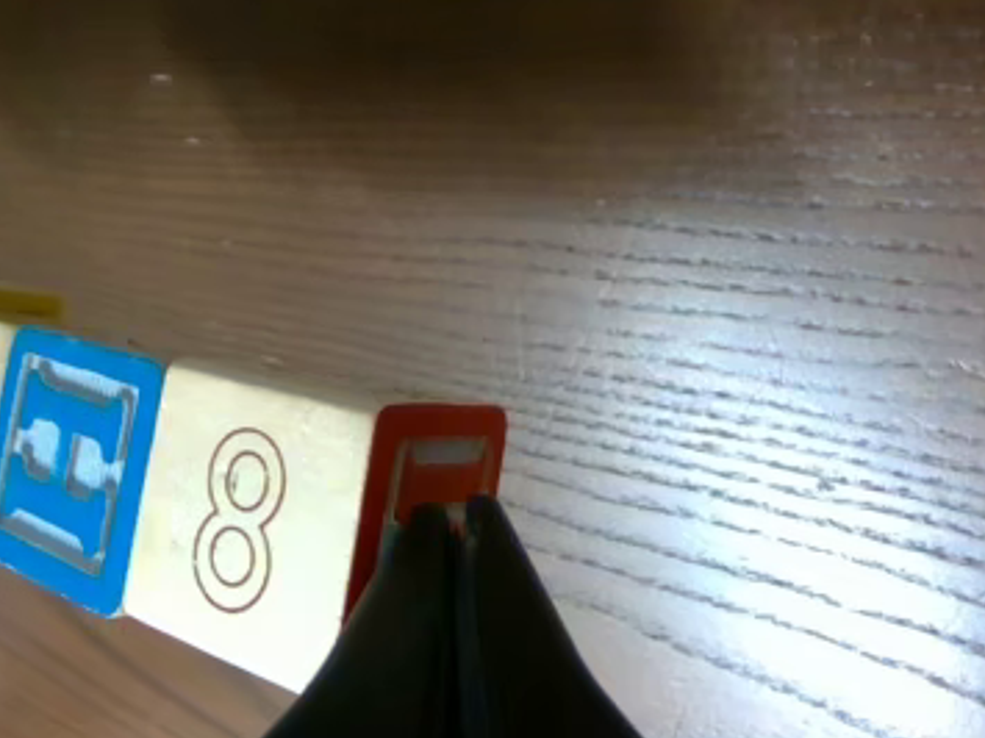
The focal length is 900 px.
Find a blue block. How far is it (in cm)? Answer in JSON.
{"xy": [70, 442], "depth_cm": 10.9}
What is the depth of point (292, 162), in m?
0.207
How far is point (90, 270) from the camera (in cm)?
25.6
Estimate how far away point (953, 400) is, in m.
0.145
